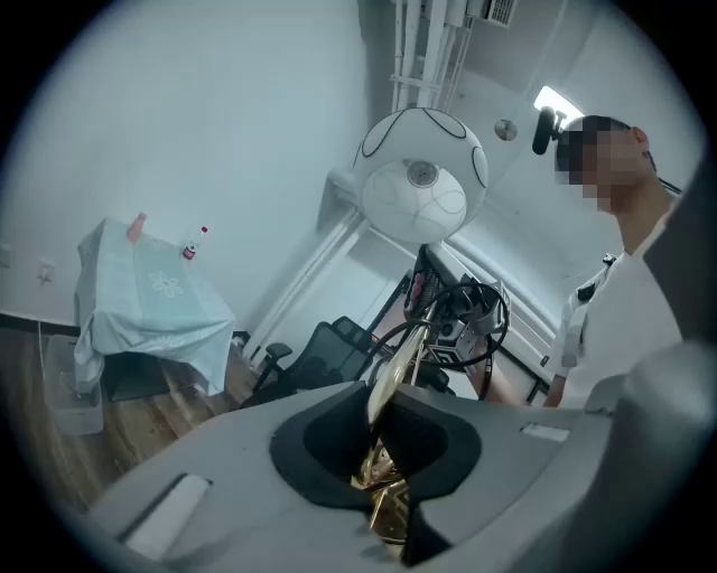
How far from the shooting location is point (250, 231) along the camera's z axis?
1.15 meters

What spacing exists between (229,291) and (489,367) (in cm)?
175.2

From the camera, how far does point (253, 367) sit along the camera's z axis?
153.2 centimetres

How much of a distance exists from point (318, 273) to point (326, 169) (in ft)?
3.33

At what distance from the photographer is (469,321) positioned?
0.689ft

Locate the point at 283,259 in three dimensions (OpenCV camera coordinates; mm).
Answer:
(-838, -302, 1723)

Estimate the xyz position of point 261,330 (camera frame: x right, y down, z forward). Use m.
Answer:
(-1.017, 0.448, 1.550)

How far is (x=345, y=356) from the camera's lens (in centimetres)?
125.8

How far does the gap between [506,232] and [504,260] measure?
1.282 feet

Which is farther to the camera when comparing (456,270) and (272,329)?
(272,329)

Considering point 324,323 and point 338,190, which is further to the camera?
point 338,190

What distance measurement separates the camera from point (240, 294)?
1.43 metres

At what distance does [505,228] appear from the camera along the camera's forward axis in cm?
169.8

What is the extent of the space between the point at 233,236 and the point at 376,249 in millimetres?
1375

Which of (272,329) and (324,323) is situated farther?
(272,329)

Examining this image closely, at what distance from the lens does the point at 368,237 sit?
1871 millimetres

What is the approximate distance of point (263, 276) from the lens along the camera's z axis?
160.4 centimetres
